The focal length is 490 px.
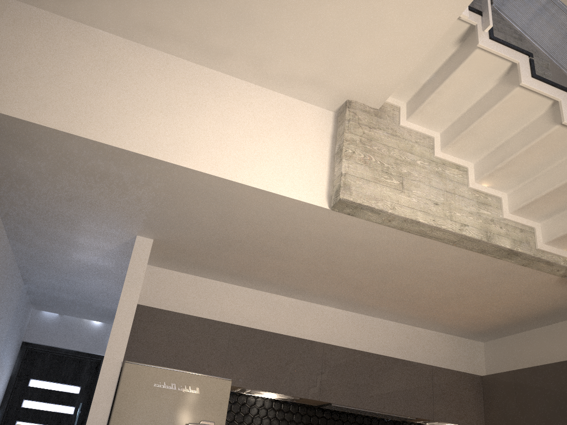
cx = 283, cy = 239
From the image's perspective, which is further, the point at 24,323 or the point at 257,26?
the point at 24,323

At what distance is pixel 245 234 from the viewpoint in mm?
3806

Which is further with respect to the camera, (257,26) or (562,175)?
(562,175)

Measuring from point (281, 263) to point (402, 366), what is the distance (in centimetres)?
166

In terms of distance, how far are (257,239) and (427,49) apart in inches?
71.3

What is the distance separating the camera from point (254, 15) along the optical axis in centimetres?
295

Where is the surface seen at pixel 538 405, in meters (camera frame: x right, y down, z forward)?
(2.27, 1.48, 4.36)

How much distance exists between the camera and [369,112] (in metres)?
3.52

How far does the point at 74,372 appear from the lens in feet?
21.9

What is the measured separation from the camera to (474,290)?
431 centimetres

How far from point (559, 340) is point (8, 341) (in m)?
5.90

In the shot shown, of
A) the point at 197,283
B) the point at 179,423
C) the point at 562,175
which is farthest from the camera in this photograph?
the point at 197,283

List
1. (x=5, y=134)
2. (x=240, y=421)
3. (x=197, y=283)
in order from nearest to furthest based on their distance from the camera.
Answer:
1. (x=5, y=134)
2. (x=240, y=421)
3. (x=197, y=283)

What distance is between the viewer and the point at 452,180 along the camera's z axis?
3564 millimetres

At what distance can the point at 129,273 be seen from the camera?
3.92 metres

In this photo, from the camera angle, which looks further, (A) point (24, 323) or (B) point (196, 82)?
(A) point (24, 323)

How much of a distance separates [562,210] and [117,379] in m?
3.44

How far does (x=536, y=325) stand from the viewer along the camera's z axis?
4954 mm

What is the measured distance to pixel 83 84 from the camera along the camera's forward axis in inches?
118

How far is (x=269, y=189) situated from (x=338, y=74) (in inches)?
36.1

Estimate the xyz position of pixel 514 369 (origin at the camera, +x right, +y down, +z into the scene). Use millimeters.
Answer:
(2444, 1380, 5184)

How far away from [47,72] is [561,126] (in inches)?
123

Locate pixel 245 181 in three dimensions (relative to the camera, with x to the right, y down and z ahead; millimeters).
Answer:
(-244, -371, 3149)
